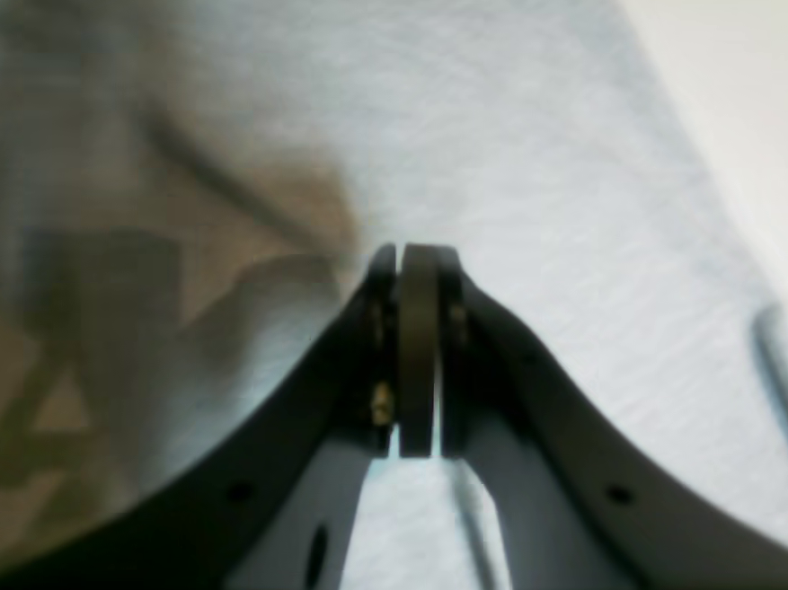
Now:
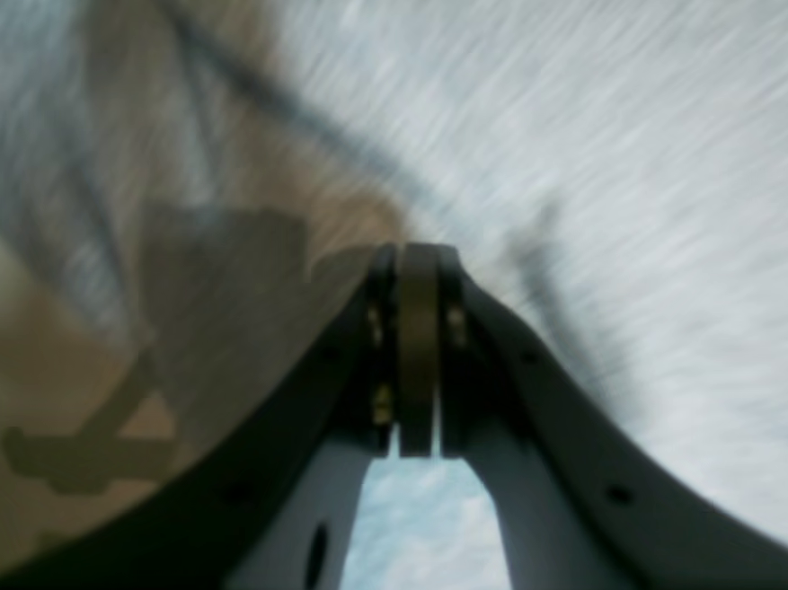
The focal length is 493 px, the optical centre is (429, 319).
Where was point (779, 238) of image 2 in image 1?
[568, 331]
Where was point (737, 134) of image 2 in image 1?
[544, 256]
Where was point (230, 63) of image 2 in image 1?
[175, 150]
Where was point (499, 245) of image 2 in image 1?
hidden
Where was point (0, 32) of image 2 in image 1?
out of view
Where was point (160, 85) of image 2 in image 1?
[112, 158]
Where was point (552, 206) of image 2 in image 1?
hidden
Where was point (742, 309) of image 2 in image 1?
hidden
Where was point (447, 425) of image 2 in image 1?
on the gripper
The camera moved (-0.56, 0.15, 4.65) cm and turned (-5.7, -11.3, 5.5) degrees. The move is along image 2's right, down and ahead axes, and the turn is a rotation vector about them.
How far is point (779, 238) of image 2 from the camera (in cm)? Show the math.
Same point in image 1: (568, 331)
Lens distortion: small
With the camera's turn undone = (568, 331) rotated by (5.7, 11.3, -5.5) degrees = (680, 261)
Disparity in x = 680 − 779 = -99 px
Pixels from centre = 680 − 429 = 251 px
Depth = (focal length × move right − pixels from centre × move ahead) / disparity = (493 × (-0.56) − 251 × 4.65) / (-99) = (-276.08 − 1167.15) / (-99) = -1443.23 / (-99) = 14.6 cm
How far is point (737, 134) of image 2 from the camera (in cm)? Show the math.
Same point in image 1: (544, 256)
Lens distortion: small
With the camera's turn undone = (544, 256) rotated by (5.7, 11.3, -5.5) degrees = (647, 182)
Disparity in x = 647 − 737 = -90 px
Pixels from centre = 647 − 429 = 218 px
Depth = (focal length × move right − pixels from centre × move ahead) / disparity = (493 × (-0.56) − 218 × 4.65) / (-90) = (-276.08 − 1013.7) / (-90) = -1289.78 / (-90) = 14.3 cm
